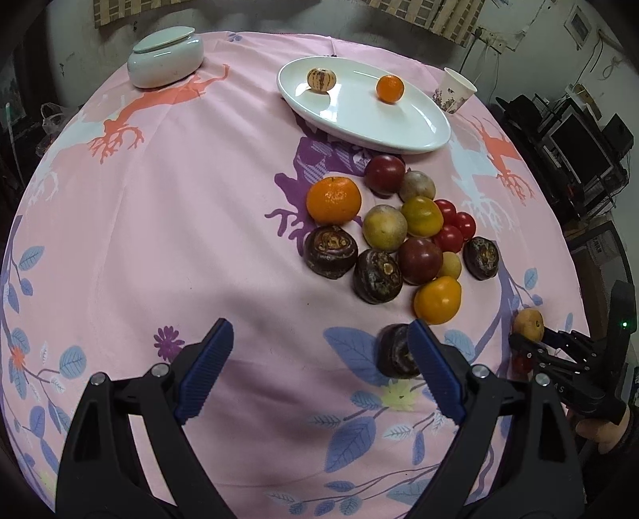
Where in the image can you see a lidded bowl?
(166, 58)

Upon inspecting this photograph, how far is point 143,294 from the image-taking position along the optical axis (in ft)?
0.503

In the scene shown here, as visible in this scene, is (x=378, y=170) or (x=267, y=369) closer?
(x=267, y=369)

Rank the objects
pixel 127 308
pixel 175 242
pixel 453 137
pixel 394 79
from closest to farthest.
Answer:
1. pixel 127 308
2. pixel 175 242
3. pixel 394 79
4. pixel 453 137

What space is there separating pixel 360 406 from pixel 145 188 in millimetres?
267

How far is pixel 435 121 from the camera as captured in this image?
0.313 metres

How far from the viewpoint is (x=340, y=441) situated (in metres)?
0.136

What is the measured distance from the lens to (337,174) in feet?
0.775

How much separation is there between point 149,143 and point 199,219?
0.136 m

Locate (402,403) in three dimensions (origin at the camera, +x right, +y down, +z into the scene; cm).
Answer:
(6.6, 11.8, 16.1)

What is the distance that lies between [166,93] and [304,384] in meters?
0.414

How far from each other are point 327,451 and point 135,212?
0.254 metres

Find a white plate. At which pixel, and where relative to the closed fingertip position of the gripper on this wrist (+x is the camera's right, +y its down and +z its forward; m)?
[383, 120], offset (0.092, -0.225, 0.173)

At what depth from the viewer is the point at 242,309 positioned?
17.0cm

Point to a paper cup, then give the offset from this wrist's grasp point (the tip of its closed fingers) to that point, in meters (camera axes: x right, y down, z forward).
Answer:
(455,94), offset (0.243, -0.320, 0.188)

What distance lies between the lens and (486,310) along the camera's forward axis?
214mm

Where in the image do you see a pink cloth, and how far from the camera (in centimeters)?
(200,224), 18.9 centimeters

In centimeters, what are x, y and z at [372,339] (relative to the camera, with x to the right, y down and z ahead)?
(4.1, 6.6, 18.1)

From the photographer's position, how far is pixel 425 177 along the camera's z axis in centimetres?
23.0

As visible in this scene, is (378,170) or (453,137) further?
(453,137)

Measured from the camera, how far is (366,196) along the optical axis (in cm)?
23.6
